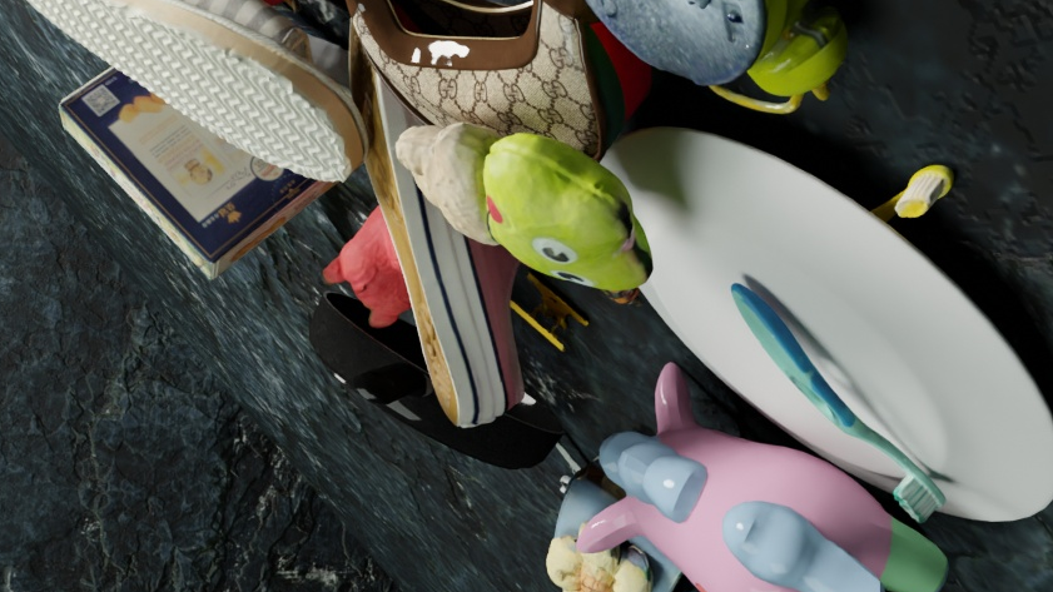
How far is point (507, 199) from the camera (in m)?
0.450
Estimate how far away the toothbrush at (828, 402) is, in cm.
48.5
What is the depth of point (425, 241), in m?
0.574
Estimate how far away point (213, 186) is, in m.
0.743
